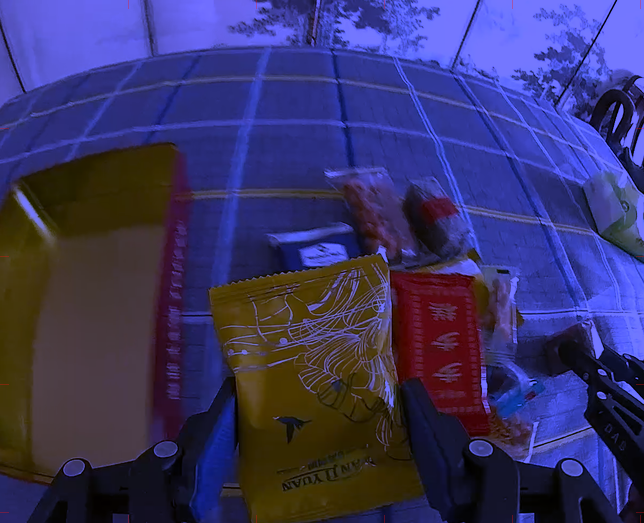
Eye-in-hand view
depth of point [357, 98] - 37.4 centimetres
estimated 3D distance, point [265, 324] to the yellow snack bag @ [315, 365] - 2.3 centimetres
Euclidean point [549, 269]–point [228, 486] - 32.6 centimetres
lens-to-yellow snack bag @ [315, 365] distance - 10.5 centimetres
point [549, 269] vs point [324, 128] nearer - point [549, 269]
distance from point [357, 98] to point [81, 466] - 42.0 centimetres
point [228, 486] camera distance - 15.3 centimetres
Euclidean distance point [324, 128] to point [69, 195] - 26.0 centimetres
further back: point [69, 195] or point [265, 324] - point [69, 195]
